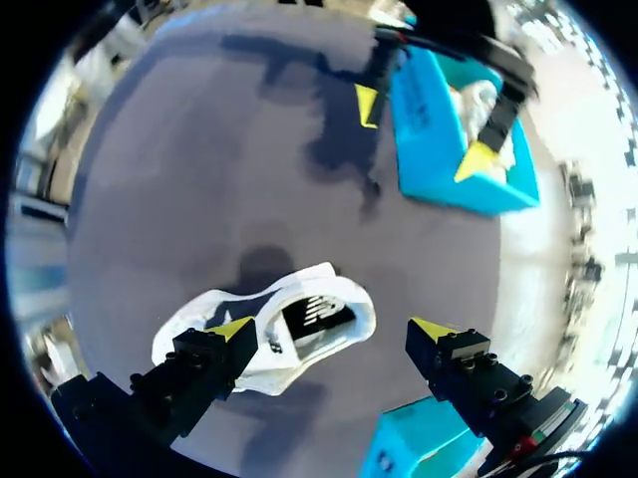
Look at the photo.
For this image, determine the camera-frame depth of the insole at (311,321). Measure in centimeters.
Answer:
Roughly 23 centimeters.
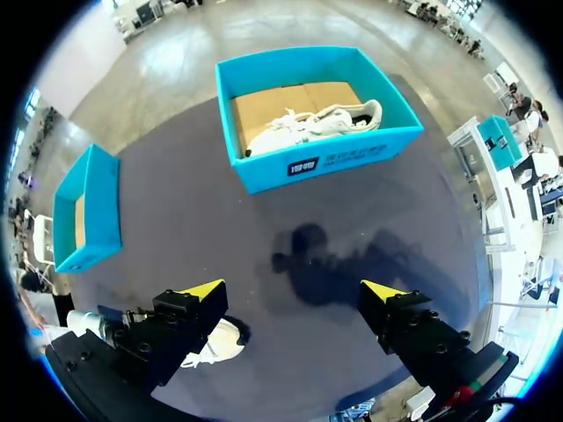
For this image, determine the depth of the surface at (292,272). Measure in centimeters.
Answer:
Roughly 36 centimeters.
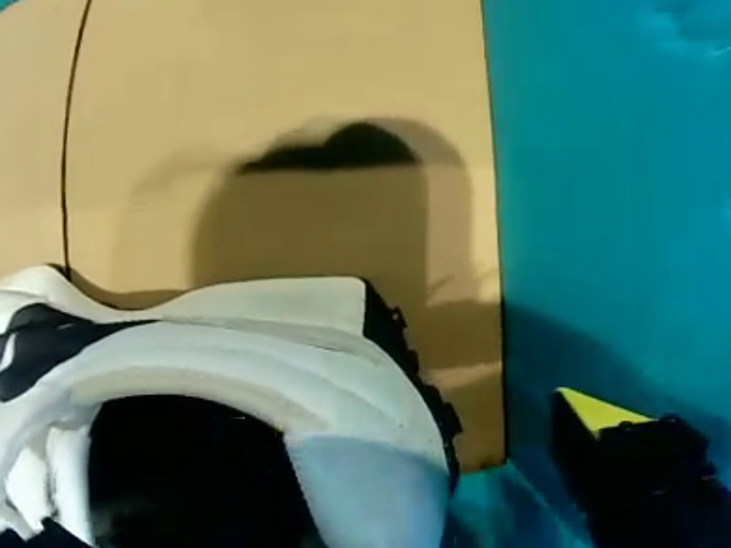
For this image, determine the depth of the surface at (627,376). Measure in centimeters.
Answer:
Roughly 9 centimeters.
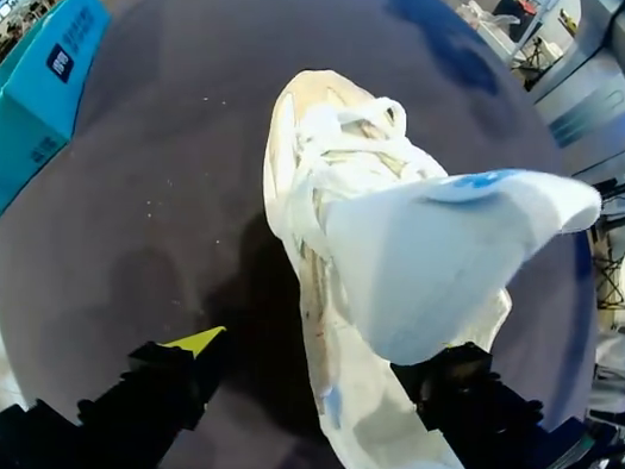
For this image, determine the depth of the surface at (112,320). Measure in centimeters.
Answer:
Roughly 16 centimeters.
